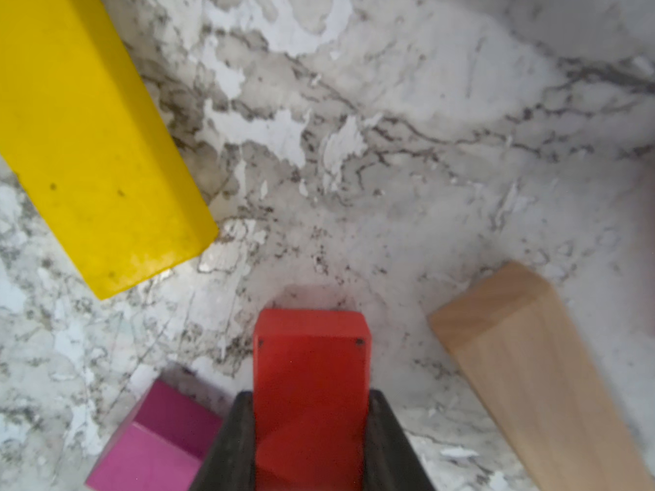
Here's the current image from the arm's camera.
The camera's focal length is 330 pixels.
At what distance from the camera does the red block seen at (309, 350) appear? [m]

It's roughly 0.081m from the lens.

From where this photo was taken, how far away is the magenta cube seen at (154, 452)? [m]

I'd say 0.088m.

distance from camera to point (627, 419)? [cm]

12.2cm, roughly.

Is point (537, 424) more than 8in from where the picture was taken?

no

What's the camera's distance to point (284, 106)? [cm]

About 7.7cm.

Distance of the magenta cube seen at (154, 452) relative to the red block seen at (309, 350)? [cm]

Best guess: 5.1cm.

